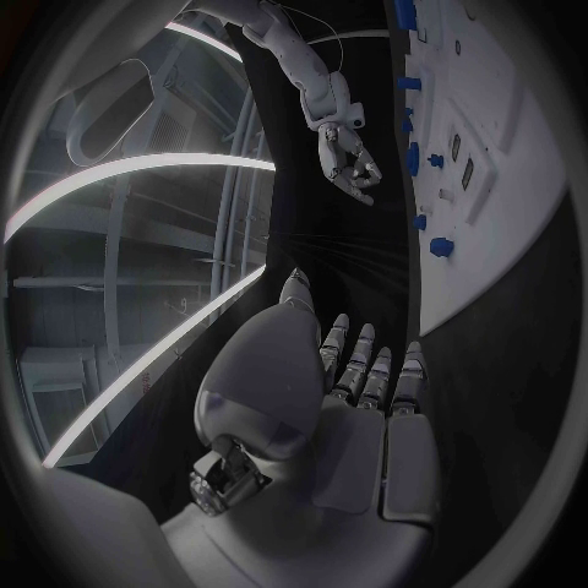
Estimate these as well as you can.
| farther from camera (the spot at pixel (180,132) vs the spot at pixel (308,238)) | The spot at pixel (180,132). |
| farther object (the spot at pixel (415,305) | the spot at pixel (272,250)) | The spot at pixel (272,250). |
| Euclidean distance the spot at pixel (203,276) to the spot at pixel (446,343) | 8.9ft. |
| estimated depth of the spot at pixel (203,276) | 7.6ft. |
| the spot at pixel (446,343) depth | 0.4ft. |
